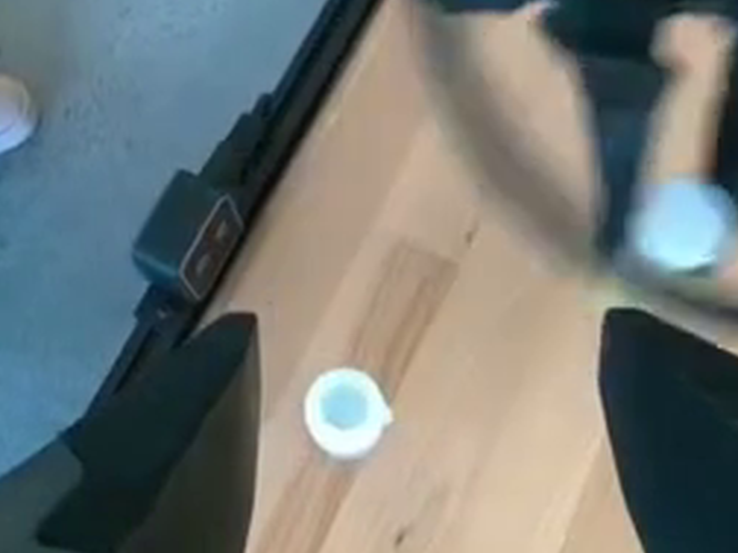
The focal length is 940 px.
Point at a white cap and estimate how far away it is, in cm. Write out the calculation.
Pixel: (347, 405)
Edges: (314, 381), (376, 443)
Span in pixels = √((376 - 314)² + (443 - 381)²) = 88 px
Actual span ≈ 3.6 cm
Distance from the camera = focal length · actual span / span in pixels = 940 · 3.6 / 88 = 38.5 cm
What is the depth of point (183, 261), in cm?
40.6
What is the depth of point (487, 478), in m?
0.42
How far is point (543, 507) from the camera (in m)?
0.42
